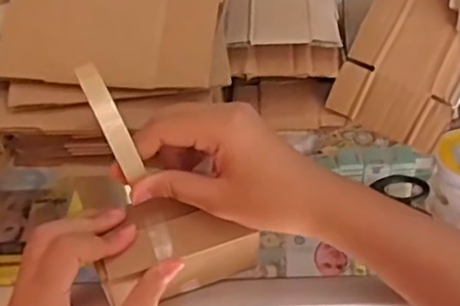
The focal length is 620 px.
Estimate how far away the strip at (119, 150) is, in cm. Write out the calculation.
Endpoints: (86, 64), (169, 257)
True size ≈ 13.0 cm
Size in pixels = √((169 - 86)² + (257 - 64)²) = 210 px
Depth = focal length × true size / size in pixels = 620 × 13.0 / 210 = 38.4 cm
